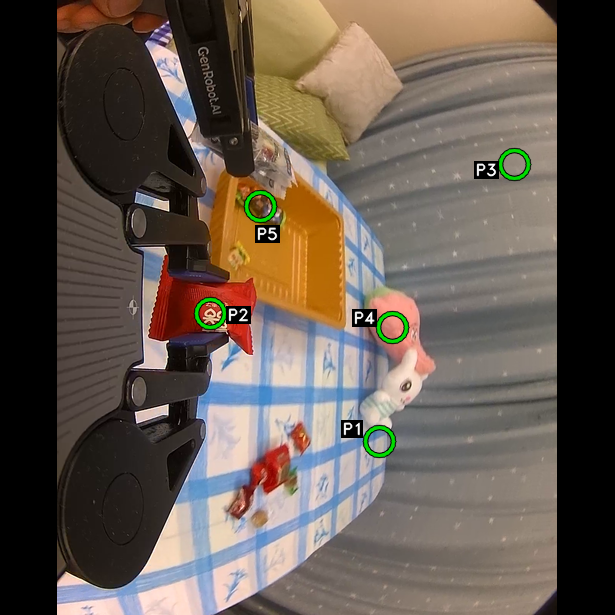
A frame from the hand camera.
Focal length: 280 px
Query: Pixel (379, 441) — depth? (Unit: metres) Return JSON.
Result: {"result_m": 0.727}
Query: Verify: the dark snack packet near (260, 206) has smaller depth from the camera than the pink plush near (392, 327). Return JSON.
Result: {"result": true}
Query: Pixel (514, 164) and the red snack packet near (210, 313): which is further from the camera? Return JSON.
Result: {"result": "pixel (514, 164)"}
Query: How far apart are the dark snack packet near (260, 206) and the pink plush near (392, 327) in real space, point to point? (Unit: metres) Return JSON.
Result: {"result_m": 0.415}
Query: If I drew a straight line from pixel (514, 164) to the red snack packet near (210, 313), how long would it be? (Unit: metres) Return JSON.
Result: {"result_m": 1.137}
